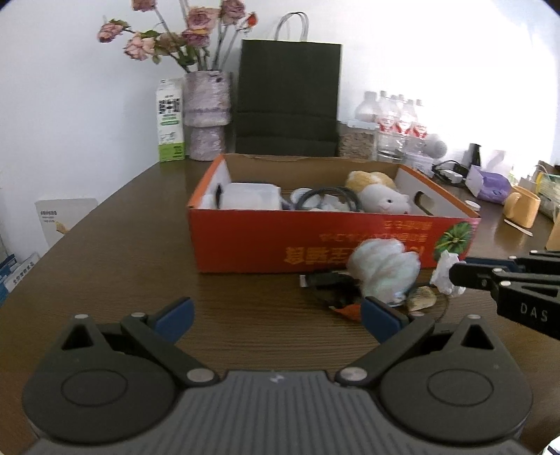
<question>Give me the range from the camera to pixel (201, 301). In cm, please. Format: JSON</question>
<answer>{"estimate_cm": 22.3}</answer>
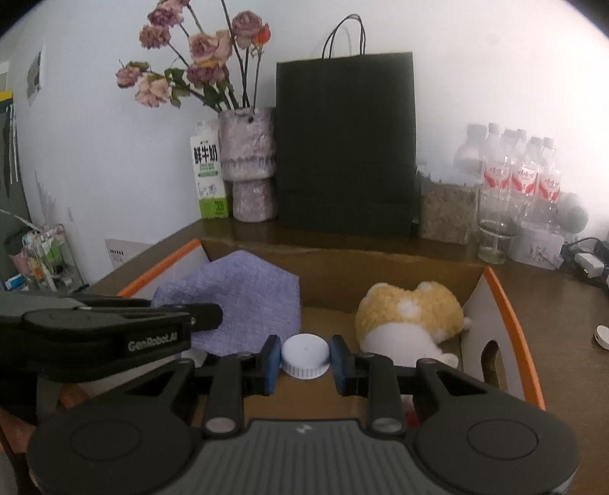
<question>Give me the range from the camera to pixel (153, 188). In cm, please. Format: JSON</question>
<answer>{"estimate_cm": 80.6}</answer>
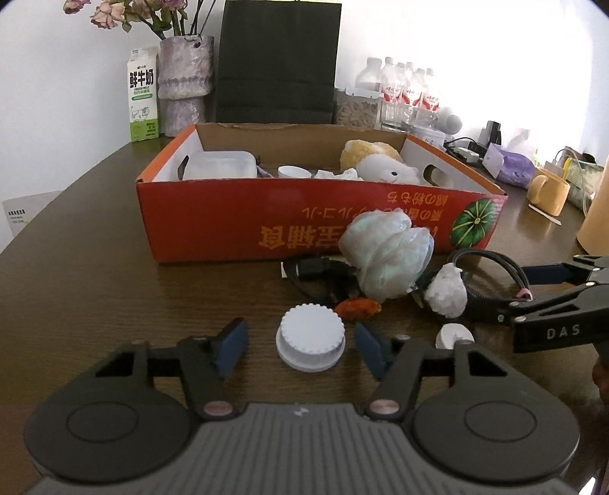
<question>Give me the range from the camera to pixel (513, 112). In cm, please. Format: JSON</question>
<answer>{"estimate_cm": 66.5}</answer>
